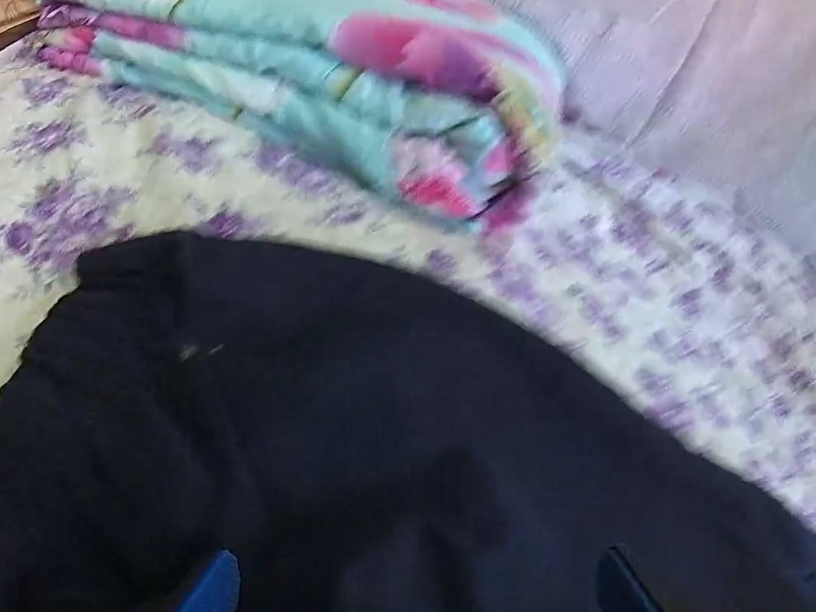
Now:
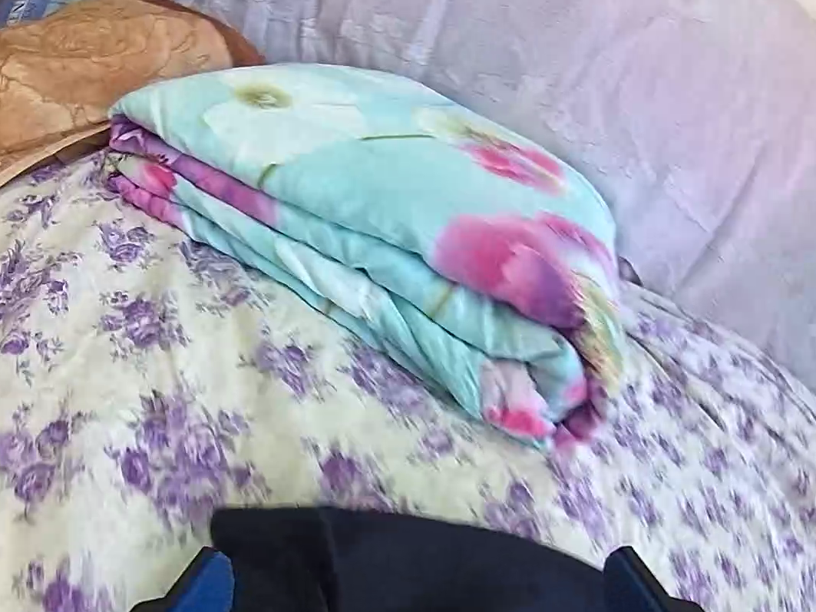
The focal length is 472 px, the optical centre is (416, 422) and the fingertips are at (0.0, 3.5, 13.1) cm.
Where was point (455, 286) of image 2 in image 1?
[361, 71]
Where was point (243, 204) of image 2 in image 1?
[156, 38]
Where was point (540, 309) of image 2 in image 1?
[448, 77]
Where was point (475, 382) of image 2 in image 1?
[385, 158]
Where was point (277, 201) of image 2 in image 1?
[186, 27]
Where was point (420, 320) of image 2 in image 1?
[327, 109]
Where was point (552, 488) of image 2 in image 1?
[482, 268]
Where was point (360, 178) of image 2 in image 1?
out of view
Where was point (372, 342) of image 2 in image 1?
[281, 139]
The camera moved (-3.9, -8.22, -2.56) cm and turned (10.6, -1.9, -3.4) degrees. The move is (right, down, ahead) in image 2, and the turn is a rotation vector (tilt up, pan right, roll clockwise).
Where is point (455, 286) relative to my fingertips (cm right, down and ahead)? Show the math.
Match in image 1: (361, 71)
Lens distortion: too large to triangulate
Depth by eye ~ 28.3 cm
Right of the camera ~ 2.4 cm
Down from the camera ~ -8.5 cm
From the fingertips = (right, down, depth) - fingertips = (2.4, -8.5, 28.3) - (0.0, 3.5, 13.1) = (2.4, -12.0, 15.2) cm
Is that point where the fingertips would close? no
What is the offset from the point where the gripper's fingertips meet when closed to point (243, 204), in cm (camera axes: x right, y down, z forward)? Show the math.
Match in image 1: (156, 38)
Lens distortion: too large to triangulate
Depth by eye ~ 27.8 cm
Right of the camera ~ -11.6 cm
Down from the camera ~ -14.7 cm
From the fingertips = (right, down, depth) - fingertips = (-11.6, -14.7, 27.8) - (0.0, 3.5, 13.1) = (-11.6, -18.2, 14.7) cm
Is that point where the fingertips would close? no
